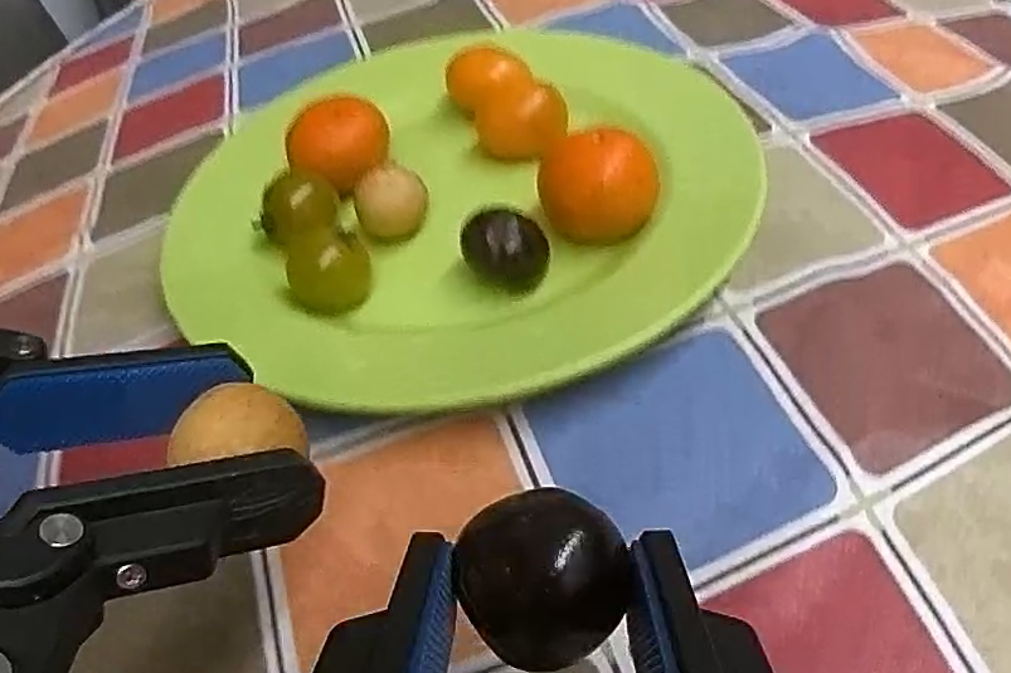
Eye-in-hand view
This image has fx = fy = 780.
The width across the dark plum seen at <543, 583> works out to 3 cm.
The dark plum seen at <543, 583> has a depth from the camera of 11 cm.
